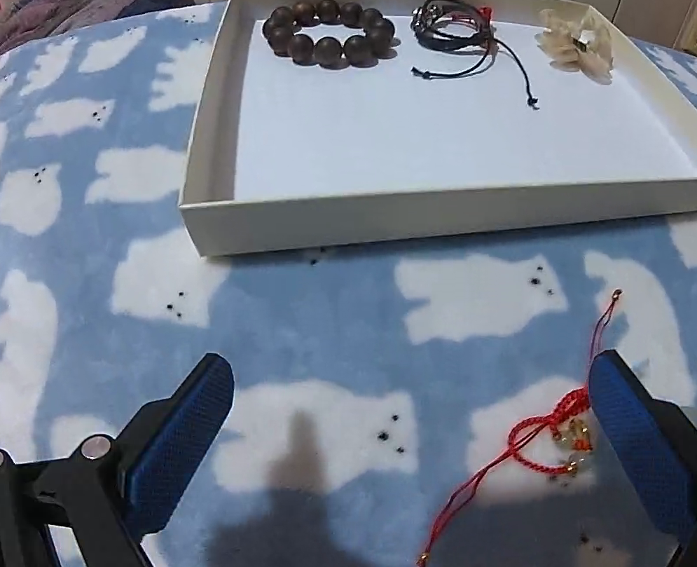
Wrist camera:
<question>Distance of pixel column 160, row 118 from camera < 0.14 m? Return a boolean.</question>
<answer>False</answer>
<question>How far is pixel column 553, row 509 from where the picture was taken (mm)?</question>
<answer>Roughly 133 mm from the viewpoint.</answer>
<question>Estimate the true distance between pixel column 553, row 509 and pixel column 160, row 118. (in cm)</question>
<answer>It comes to 28.4 cm.</answer>
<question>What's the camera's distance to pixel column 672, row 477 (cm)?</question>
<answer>It's 5.9 cm away.</answer>
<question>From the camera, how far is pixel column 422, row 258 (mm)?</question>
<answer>Estimated at 191 mm.</answer>
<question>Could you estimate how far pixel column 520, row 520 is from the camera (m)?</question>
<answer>I'd say 0.132 m.</answer>
